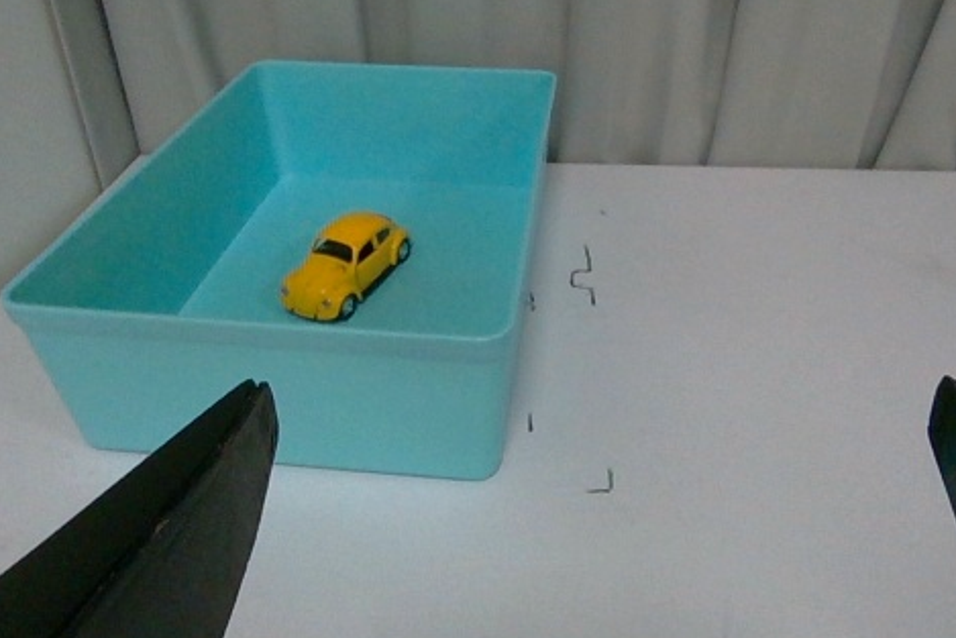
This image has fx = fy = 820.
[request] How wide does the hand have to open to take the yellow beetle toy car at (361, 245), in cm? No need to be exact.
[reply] 4 cm
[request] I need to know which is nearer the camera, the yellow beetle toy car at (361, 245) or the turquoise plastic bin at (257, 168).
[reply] the yellow beetle toy car
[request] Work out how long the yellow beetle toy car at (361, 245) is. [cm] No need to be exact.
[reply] 8 cm
